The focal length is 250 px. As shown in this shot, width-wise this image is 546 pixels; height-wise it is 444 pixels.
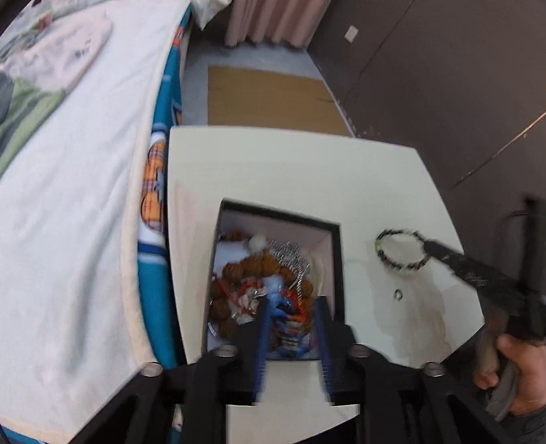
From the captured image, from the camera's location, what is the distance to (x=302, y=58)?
1.43 metres

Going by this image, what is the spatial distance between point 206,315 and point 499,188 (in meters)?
0.80

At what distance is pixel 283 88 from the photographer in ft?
3.82

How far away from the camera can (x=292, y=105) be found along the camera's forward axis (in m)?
1.11

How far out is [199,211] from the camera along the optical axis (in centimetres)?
24.2

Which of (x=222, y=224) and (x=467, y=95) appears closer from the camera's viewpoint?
(x=222, y=224)

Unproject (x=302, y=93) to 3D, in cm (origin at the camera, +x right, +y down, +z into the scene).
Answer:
(14.6, -69.4, 119.3)

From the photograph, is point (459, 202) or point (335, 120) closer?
point (459, 202)

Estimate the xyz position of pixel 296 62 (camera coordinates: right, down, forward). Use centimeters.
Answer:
(13.0, -103.8, 136.5)

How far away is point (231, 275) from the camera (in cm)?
19.9

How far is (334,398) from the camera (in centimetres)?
6.2

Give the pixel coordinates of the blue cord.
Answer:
[279, 302]

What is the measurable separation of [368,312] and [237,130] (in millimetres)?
275

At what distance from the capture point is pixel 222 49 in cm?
121.7

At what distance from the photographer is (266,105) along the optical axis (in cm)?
105.6

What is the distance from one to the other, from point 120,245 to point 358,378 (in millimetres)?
221

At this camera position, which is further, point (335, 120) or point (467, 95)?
point (335, 120)

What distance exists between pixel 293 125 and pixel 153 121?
0.84m
